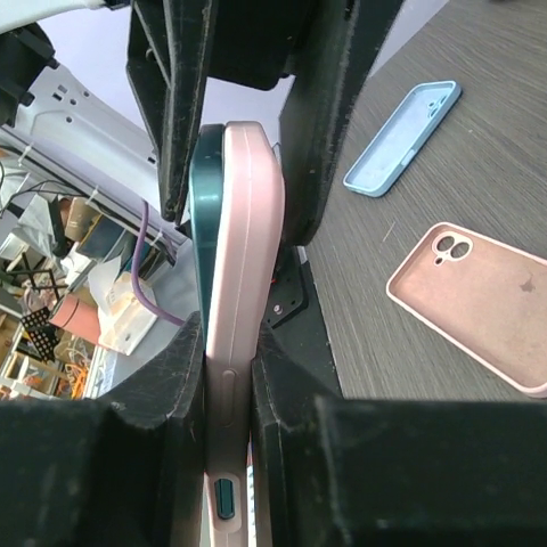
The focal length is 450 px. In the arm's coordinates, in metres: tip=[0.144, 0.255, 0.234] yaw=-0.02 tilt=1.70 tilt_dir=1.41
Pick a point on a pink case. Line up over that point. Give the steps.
Pink case: at (243, 228)
Spot straight below the gripper: (518, 518)
Offset right in the picture ~ 0.045 m, after correcting for the viewing angle (in raw pixels, the point is left of the landing spot)
Offset up in the picture ~ -0.029 m, after correcting for the viewing angle (in raw pixels, the point is above the landing spot)
Picture right, in the arm's axes = (cos(yaw), sin(yaw)) = (cos(-0.02), sin(-0.02)) = (1.000, -0.020)
Picture up, in the arm's axes = (-sin(yaw), cos(yaw)) = (0.020, 1.000)
Move = offset right * picture right + offset up * picture up = 0.045 * (1.000, -0.020) + (-0.029) * (0.020, 1.000) = (0.044, -0.030) m
Goal = tip + move = (0.144, 0.255) + (0.044, -0.030) = (0.188, 0.225) m
Distance to move = sqrt(0.044**2 + (-0.030)**2) = 0.053 m
Lined up before the move (within 0.02 m)? 0.053 >= 0.02, so no
